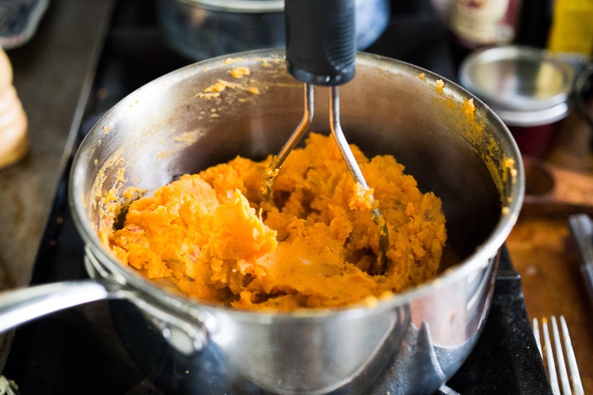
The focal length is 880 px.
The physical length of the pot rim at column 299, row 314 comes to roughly 169 mm.
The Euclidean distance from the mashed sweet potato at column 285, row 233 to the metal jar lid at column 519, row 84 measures 253 mm.
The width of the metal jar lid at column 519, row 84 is 76 mm.
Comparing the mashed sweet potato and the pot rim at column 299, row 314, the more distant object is the mashed sweet potato.
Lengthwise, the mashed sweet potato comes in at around 154 mm.
